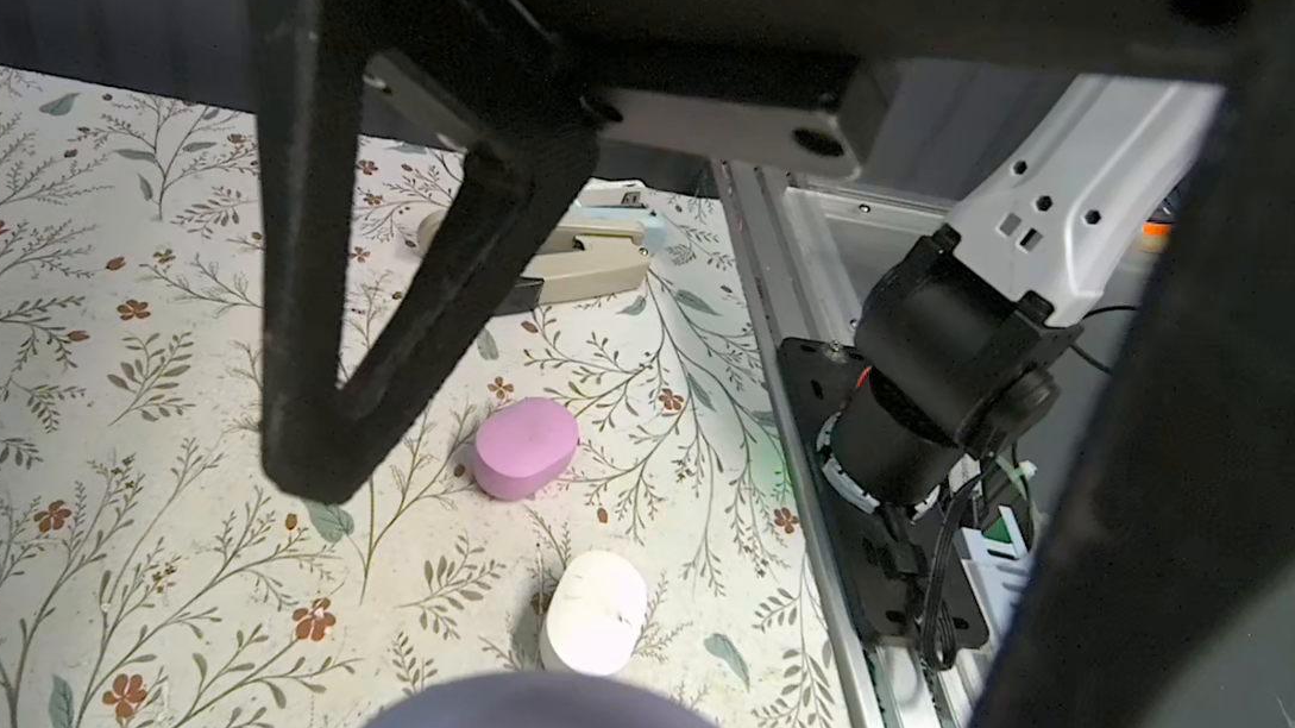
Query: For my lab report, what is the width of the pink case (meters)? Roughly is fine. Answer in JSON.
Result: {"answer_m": 0.06}
